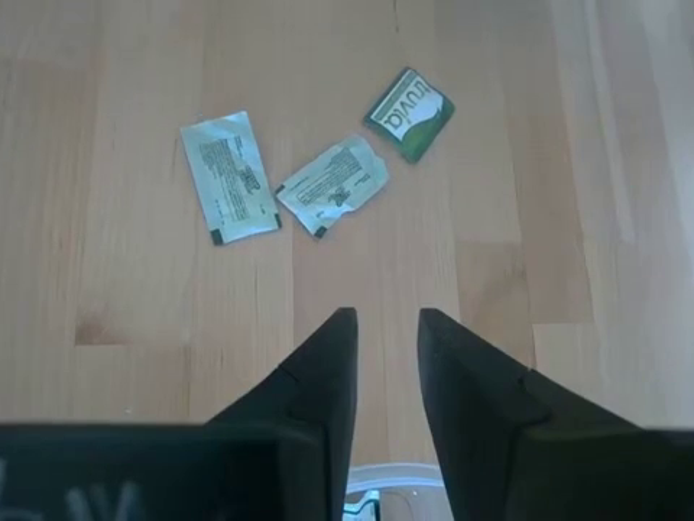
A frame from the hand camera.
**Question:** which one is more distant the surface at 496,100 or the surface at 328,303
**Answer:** the surface at 496,100

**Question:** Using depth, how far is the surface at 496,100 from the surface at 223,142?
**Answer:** about 17.7 cm

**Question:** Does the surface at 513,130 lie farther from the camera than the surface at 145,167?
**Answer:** yep

